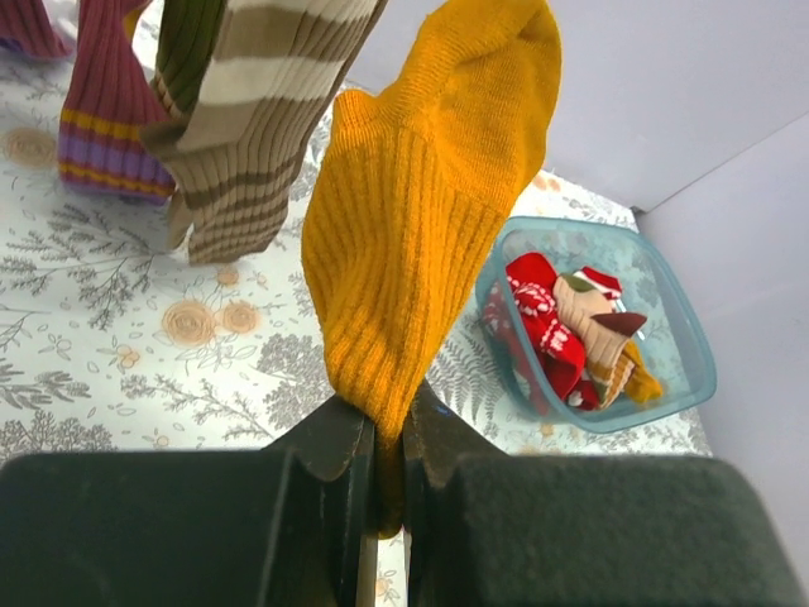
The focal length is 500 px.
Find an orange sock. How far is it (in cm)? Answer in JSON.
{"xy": [417, 228], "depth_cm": 9.8}
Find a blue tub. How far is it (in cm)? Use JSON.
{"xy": [676, 318], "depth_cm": 69.1}
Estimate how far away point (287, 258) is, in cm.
46.4
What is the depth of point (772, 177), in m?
0.756
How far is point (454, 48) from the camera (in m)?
0.102
